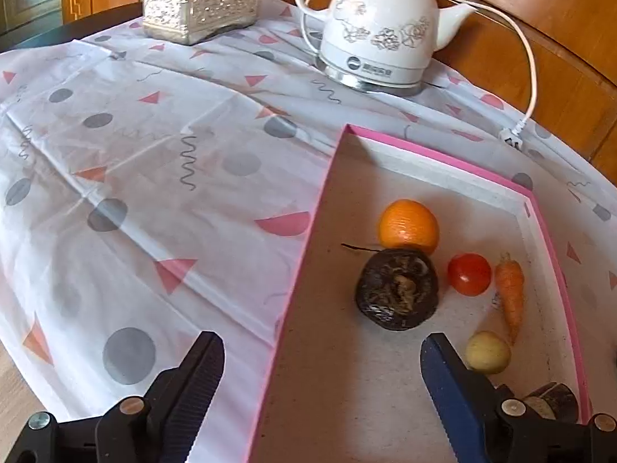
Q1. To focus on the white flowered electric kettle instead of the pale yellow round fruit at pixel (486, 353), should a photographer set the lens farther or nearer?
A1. Farther

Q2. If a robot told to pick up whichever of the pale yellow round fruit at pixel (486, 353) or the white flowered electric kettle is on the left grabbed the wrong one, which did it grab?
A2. The pale yellow round fruit

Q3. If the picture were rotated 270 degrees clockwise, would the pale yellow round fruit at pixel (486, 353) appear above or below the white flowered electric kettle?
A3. Above

